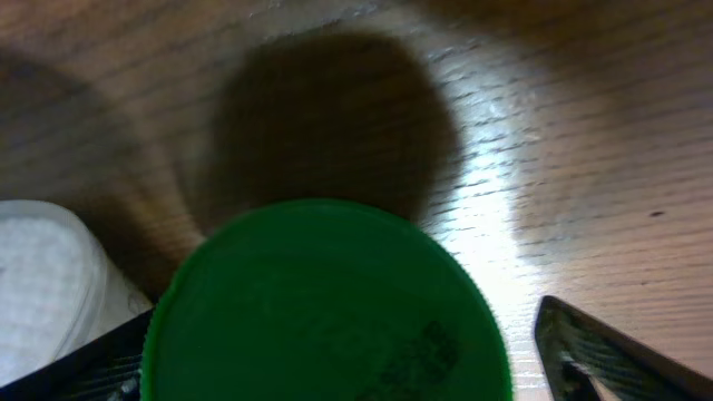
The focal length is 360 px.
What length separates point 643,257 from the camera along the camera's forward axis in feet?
0.314

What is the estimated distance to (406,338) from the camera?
6.3cm

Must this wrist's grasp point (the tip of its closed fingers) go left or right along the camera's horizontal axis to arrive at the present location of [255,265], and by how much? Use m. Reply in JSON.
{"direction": "left", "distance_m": 0.018}

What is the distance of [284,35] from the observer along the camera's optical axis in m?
0.063

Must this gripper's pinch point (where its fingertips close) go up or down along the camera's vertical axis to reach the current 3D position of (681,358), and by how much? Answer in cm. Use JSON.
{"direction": "down", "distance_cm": 2.4}

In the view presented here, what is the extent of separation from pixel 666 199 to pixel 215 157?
0.340 ft

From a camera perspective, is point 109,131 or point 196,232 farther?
point 196,232

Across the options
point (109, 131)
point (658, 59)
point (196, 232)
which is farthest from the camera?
point (196, 232)

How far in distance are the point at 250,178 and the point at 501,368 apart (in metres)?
0.067

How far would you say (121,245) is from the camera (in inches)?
4.46

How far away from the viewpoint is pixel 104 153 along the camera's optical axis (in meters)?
0.087

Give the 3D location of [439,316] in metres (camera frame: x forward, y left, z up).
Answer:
(0.066, -0.016, -0.022)

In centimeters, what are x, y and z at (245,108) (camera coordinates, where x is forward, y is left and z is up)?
(7.4, 2.2, 1.9)

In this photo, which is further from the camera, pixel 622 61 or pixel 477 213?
pixel 477 213

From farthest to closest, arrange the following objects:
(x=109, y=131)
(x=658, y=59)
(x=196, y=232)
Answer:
(x=196, y=232) > (x=109, y=131) > (x=658, y=59)

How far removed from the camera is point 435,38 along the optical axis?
0.201ft

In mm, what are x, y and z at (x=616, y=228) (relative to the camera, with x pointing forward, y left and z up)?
(89, -65, -7)

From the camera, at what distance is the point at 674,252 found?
0.093 m

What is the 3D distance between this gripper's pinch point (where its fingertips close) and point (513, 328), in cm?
6.6

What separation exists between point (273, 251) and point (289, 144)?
0.024 m

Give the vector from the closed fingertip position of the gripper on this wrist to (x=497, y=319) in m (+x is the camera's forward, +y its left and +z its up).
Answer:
(0.029, -0.050, -0.007)

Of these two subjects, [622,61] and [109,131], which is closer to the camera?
[622,61]

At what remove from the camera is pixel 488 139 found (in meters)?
0.074

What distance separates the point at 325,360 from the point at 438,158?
47mm

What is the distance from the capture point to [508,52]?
6.2 cm

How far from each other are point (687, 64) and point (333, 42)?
0.060 metres

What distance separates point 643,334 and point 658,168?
0.080 m
